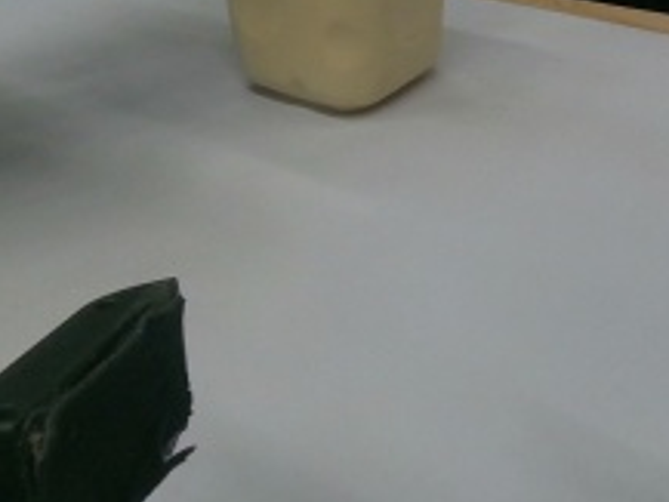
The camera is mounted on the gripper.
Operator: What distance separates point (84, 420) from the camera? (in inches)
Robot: roughly 2.7 inches
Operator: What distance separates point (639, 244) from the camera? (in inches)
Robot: roughly 8.8 inches
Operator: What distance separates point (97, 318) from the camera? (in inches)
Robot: roughly 3.2 inches
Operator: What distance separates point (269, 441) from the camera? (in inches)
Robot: roughly 6.8 inches
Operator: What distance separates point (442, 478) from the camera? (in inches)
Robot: roughly 6.2 inches
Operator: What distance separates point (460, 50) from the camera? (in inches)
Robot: roughly 14.7 inches
